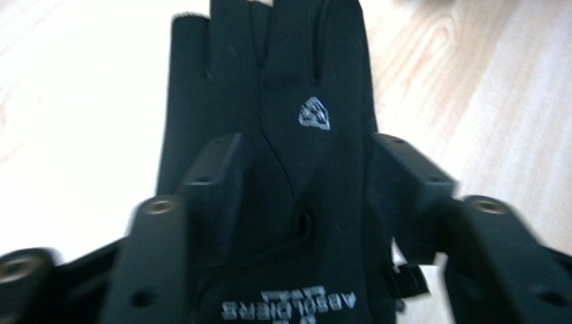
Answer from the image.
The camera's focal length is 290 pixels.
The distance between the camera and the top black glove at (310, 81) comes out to 15.9 centimetres.
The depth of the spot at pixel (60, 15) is 16.6 centimetres.
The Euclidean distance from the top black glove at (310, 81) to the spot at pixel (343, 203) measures 6.8 centimetres.
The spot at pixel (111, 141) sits 14.5 centimetres from the camera.
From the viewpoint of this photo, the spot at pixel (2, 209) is 13.0 centimetres away.
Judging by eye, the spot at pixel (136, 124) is 14.9 centimetres from the camera.
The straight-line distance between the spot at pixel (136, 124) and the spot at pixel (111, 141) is 1.4 centimetres.
